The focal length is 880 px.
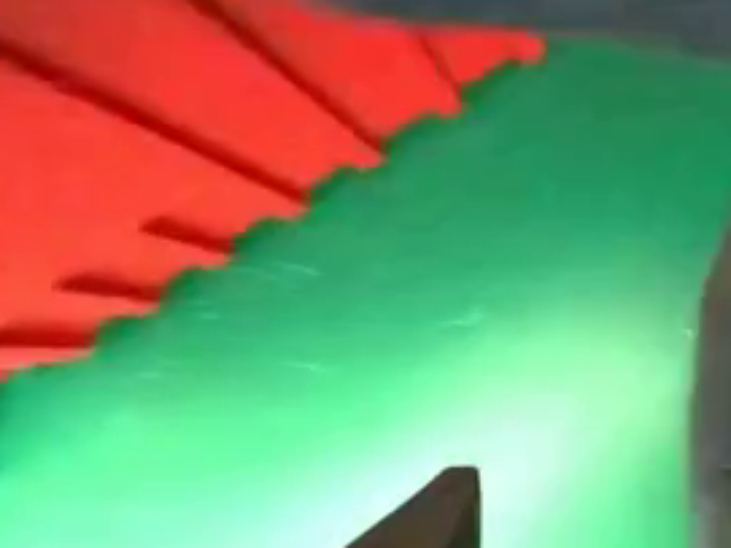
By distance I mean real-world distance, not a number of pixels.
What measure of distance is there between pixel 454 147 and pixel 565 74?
0.04 meters

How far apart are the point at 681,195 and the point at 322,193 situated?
0.405 ft

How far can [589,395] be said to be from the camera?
0.899 feet

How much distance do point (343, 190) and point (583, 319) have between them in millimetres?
96

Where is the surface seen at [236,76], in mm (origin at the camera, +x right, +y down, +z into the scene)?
(-28, -44, 210)

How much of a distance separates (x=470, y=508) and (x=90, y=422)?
26.6cm

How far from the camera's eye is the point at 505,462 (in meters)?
0.28

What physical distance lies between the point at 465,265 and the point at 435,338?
0.087 ft

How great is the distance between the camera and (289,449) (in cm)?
30.5

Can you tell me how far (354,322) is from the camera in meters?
0.30

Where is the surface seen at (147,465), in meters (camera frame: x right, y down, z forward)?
(-0.077, 0.069, 0.322)

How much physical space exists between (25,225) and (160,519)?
0.13 metres

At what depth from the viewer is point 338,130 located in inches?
10.60

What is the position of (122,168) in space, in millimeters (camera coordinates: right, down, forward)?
(-58, -25, 225)

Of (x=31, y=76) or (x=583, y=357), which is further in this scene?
(x=583, y=357)

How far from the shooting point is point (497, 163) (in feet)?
0.98

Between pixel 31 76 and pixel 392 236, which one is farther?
pixel 392 236

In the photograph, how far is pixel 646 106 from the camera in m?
0.28

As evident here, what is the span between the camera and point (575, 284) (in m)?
0.28

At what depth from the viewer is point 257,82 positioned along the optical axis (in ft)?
0.71

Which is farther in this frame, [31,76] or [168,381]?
[168,381]
